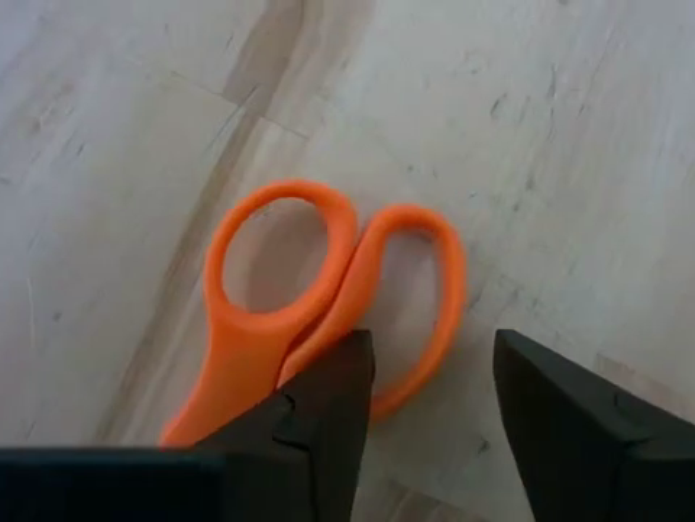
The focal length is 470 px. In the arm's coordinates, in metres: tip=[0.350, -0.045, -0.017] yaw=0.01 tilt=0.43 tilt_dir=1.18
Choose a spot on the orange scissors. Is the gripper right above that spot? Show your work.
Orange scissors: pixel (323, 311)
Where the gripper would land: (435, 347)
Gap right in the picture: about -0.026 m
Gap up in the picture: about 0.009 m
Picture right, in the arm's axes = (cos(yaw), sin(yaw)) = (cos(0.01), sin(0.01)) = (1.000, 0.010)
Picture up, in the arm's axes = (-sin(yaw), cos(yaw)) = (-0.010, 1.000)
Move = gap right * picture right + gap up * picture up = -0.026 * (1.000, 0.010) + 0.009 * (-0.010, 1.000) = (-0.026, 0.009) m
New position = tip + move = (0.350, -0.045) + (-0.026, 0.009) = (0.324, -0.036) m
Length of the move = sqrt((-0.026)^2 + 0.009^2) = 0.028 m
Lined up (within 0.02 m)? 0.028 >= 0.02, so no
